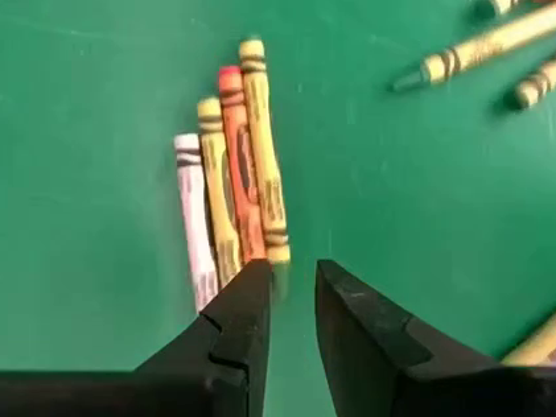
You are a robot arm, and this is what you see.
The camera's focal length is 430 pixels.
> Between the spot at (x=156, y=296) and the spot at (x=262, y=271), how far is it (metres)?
The distance is about 0.071 m.
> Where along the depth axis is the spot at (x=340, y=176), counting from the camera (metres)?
0.159 m from the camera.
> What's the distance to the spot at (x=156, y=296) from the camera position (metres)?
0.153 m or so.
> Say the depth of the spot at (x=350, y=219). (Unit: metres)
Maybe 0.160 m.
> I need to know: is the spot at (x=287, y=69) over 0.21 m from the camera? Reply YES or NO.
NO
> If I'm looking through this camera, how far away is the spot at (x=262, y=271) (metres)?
Close to 0.097 m.
